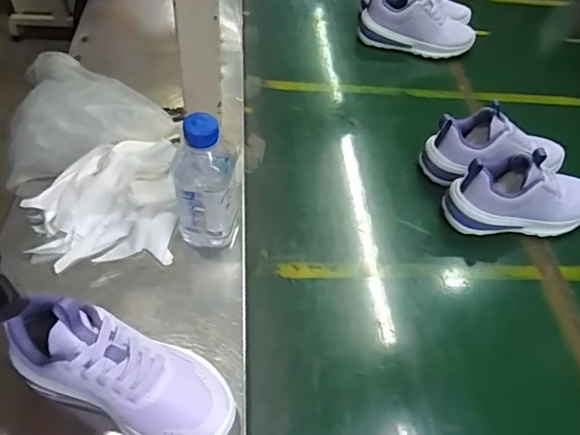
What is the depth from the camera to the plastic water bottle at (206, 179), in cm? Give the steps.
Edge pixels: (200, 111), (211, 248)
Actual size parallel to the image plane ≈ 14.3 cm
Apparent size = √((211 − 200)² + (248 − 111)²) = 137 px
Focal length ≈ 490 px
Distance from the camera = focal length × actual size ÷ apparent size = 490 × 14.3 ÷ 137 = 51.1 cm
